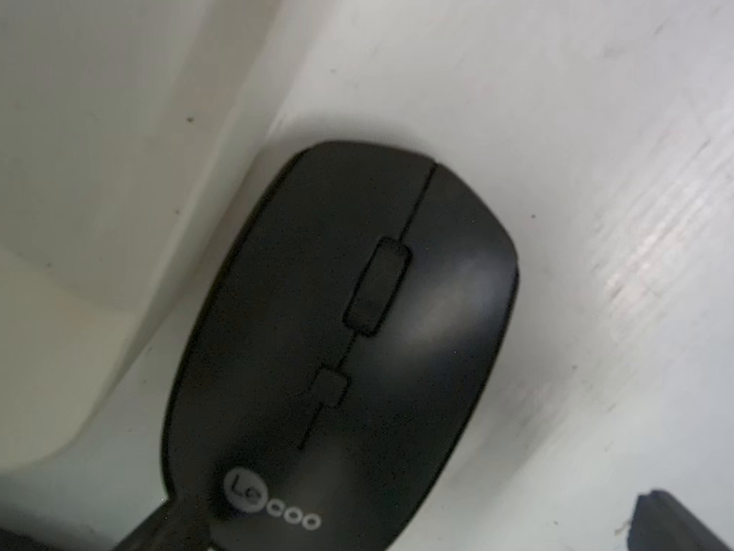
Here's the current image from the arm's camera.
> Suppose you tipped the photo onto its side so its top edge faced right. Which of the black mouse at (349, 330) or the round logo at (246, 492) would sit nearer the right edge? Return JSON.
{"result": "the black mouse"}
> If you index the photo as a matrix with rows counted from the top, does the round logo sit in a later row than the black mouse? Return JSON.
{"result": "yes"}
